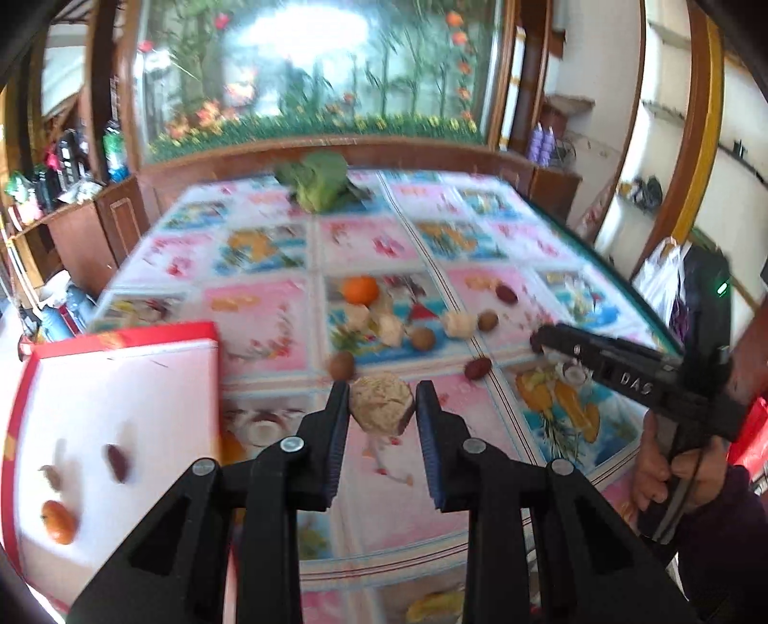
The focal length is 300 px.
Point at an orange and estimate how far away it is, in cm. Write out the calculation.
Position in the image: (358, 291)
Edges: (341, 290), (378, 290)
Apparent size = 378 - 341 = 37 px
Real size ≈ 3.7 cm
Depth = focal length · real size / apparent size = 300 · 3.7 / 37 = 30.0 cm
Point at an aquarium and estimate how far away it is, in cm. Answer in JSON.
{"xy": [283, 91], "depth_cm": 95.7}
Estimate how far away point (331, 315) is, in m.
0.286
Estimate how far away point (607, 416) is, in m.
0.209
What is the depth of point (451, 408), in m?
0.219
